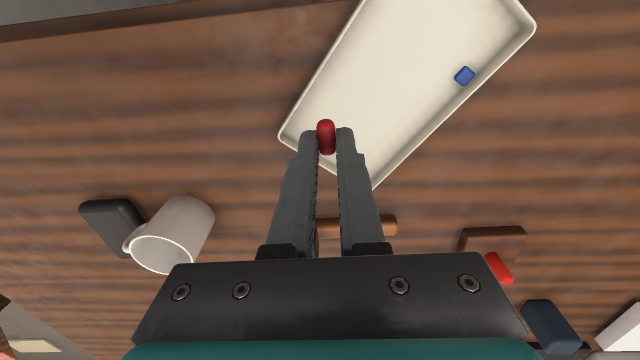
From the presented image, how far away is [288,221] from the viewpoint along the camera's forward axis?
0.090 metres

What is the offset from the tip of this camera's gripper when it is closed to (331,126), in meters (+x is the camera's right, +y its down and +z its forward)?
(0.002, -0.006, -0.017)

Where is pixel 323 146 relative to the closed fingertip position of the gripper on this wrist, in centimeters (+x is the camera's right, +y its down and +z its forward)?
(-0.3, 0.6, -1.0)

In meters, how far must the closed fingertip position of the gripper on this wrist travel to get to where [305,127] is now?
0.176

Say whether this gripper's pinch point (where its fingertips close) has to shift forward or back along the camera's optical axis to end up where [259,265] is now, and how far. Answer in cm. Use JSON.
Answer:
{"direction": "back", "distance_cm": 10.2}

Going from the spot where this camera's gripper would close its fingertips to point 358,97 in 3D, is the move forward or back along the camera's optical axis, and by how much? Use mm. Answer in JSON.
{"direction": "forward", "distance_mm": 143}

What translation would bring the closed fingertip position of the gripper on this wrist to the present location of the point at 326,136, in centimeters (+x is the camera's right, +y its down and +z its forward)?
(-0.1, 0.0, -1.5)

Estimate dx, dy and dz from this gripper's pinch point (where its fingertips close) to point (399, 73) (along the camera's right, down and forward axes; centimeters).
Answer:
(9.0, -10.0, 12.6)

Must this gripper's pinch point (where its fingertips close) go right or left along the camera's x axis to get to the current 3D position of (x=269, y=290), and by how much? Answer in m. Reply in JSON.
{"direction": "left", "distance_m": 0.017}

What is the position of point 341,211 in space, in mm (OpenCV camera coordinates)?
(8, 12, 94)

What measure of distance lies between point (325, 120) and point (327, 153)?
0.83 inches

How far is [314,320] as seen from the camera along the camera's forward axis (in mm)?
51

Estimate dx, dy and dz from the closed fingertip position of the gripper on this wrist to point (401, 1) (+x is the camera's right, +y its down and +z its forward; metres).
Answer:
(0.079, -0.158, 0.087)

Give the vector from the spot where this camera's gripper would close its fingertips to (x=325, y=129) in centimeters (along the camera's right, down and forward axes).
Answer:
(-0.2, -0.4, -1.7)

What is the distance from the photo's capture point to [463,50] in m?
0.276

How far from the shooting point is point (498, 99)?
310 millimetres

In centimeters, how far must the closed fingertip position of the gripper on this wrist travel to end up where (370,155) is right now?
20.2

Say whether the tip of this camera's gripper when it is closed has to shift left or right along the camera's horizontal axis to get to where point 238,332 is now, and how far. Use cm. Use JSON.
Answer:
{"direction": "left", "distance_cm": 2.2}
